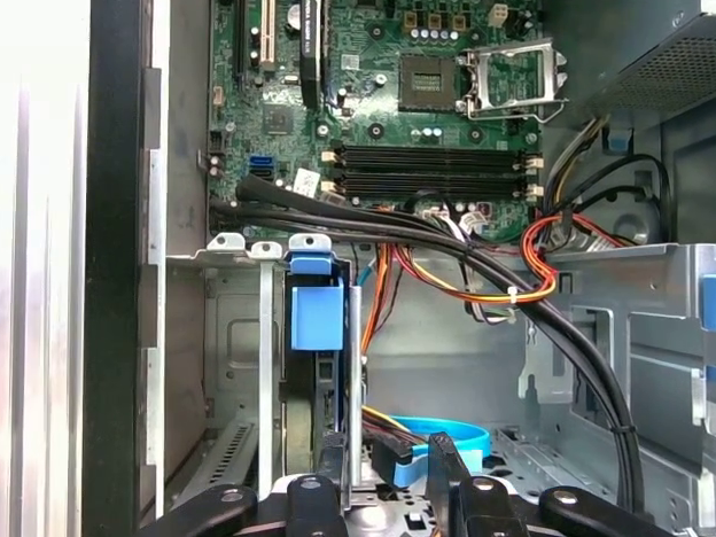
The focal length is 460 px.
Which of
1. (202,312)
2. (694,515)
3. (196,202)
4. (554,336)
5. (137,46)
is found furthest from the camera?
(202,312)

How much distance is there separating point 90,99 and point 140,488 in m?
0.146

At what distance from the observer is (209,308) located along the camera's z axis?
336 mm

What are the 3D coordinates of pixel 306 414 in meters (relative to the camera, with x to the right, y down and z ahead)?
(-0.022, 0.062, 0.191)

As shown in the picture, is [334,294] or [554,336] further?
[554,336]

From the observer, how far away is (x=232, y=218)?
0.951 feet

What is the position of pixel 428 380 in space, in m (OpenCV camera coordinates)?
(0.054, 0.086, 0.349)

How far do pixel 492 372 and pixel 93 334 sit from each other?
28.2 centimetres

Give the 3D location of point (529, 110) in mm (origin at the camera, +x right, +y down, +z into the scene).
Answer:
(128, -118, 336)

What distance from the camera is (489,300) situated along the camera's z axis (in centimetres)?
25.1

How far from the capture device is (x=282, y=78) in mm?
329

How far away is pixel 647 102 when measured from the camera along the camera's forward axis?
0.306 m

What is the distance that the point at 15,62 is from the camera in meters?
0.333

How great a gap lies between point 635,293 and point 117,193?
0.812 ft

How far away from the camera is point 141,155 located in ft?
0.555

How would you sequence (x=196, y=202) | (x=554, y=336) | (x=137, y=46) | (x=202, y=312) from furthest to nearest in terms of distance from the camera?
1. (x=202, y=312)
2. (x=196, y=202)
3. (x=554, y=336)
4. (x=137, y=46)

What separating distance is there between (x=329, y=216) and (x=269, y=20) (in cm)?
16.4

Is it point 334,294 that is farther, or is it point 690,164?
point 690,164

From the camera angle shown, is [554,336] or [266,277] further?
[554,336]

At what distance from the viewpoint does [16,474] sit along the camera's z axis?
326 millimetres

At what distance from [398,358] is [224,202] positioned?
0.171 metres

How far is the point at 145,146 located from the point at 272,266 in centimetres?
6.7

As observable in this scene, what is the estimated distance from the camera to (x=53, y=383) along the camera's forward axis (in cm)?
32.8
